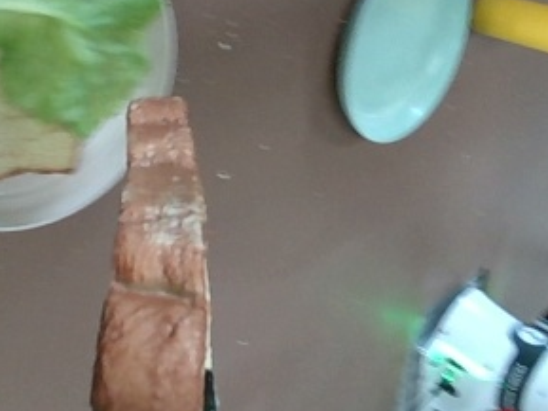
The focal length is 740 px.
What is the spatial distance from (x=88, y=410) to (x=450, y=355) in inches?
25.00

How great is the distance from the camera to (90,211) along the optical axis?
533 mm

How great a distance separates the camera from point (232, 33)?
0.562 meters

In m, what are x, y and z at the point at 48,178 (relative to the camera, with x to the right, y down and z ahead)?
(-0.147, -0.017, 0.470)

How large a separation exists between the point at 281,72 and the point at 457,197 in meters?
0.465

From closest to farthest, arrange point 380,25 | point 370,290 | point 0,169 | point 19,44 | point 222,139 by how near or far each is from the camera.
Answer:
point 19,44
point 0,169
point 222,139
point 380,25
point 370,290

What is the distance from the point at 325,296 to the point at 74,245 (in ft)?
1.241

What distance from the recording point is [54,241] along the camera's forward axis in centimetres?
51.9

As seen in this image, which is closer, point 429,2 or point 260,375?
point 429,2

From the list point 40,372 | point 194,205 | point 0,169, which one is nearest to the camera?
point 194,205

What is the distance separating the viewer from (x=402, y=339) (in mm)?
1071

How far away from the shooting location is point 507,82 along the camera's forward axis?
0.974 m

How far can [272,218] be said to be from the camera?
70.6 centimetres

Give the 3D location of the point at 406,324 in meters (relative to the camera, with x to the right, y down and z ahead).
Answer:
(0.181, 0.163, 1.055)

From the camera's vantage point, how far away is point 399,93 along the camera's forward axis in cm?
76.2

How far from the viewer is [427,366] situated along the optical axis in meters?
1.128

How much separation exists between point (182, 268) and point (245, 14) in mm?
454

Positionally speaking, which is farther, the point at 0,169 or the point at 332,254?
the point at 332,254

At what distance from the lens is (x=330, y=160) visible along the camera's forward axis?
74.0cm

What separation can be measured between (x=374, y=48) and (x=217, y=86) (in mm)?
199

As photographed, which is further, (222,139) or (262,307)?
(262,307)

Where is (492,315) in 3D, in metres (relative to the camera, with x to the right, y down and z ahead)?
(0.315, 0.158, 1.118)

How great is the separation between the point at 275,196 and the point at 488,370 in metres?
0.544
